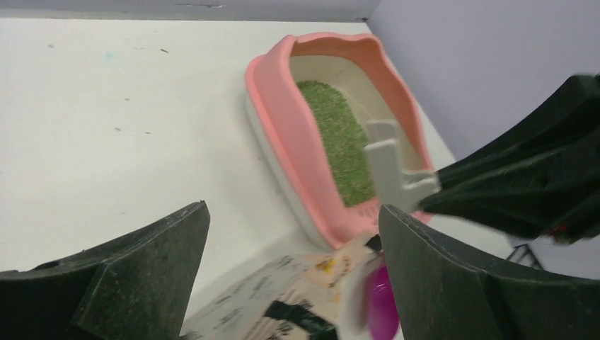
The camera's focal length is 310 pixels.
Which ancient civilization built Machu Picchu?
Machu Picchu was built by the Inca in the 15th century, so it is not actually ancient.

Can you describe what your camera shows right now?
I see a white table with a pink and white container on it that has a green, grass-like surface inside. A dark hand or glove reaches in from the right holding a small whitish object. Near the bottom, by my gripper, there is a crumpled, shiny item with brown and black patches, and a purple object beside it.

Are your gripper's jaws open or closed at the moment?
They are open.

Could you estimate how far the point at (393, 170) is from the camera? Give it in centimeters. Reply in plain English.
Around 20.1 cm.

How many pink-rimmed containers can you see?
Just one.

